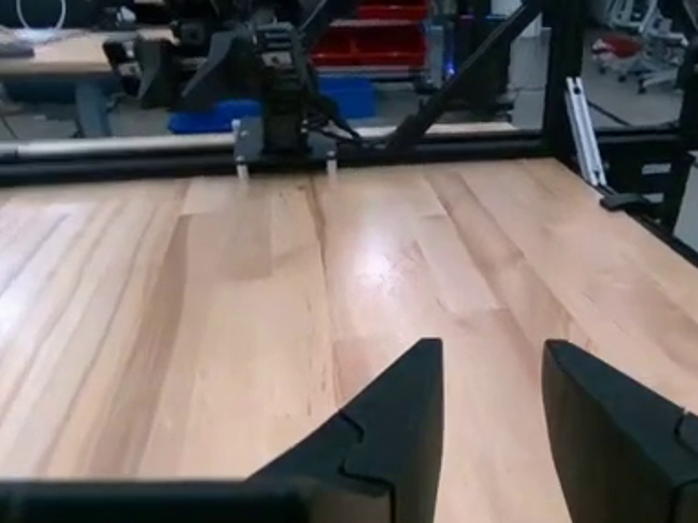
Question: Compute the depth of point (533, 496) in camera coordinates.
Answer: 307 millimeters

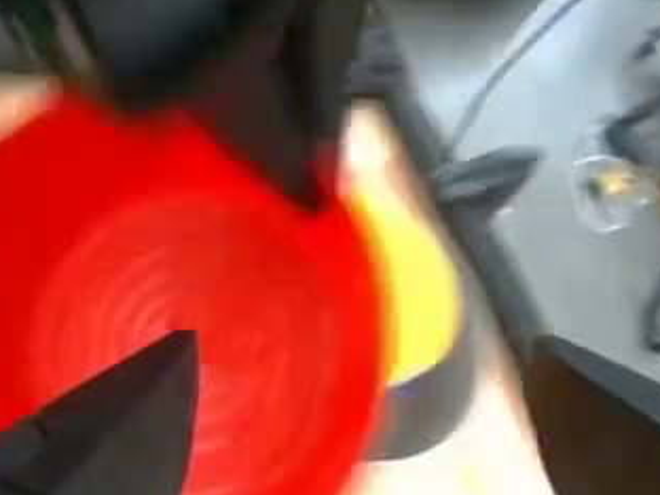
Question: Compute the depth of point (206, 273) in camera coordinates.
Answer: 176 millimeters

